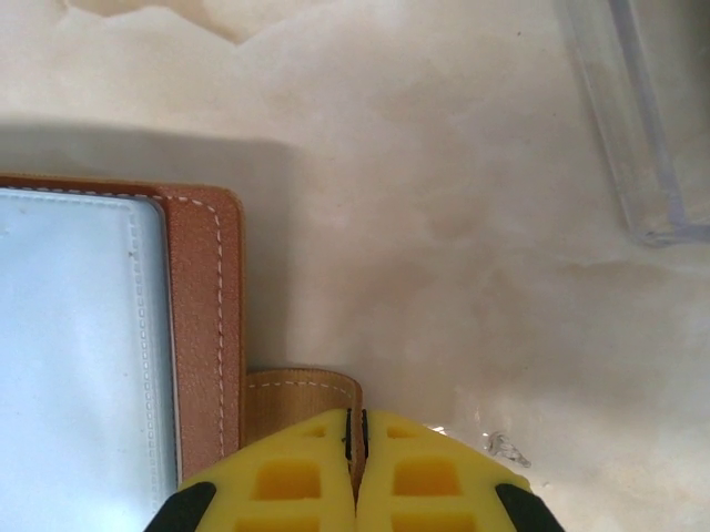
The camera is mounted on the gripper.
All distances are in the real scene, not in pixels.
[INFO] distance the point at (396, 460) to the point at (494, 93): 0.069 m
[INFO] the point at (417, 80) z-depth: 0.084 m
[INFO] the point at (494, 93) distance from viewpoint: 0.084 m
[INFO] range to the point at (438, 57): 0.083 m
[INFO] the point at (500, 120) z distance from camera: 0.085 m
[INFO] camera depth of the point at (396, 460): 0.071 m
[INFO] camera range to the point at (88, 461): 0.101 m
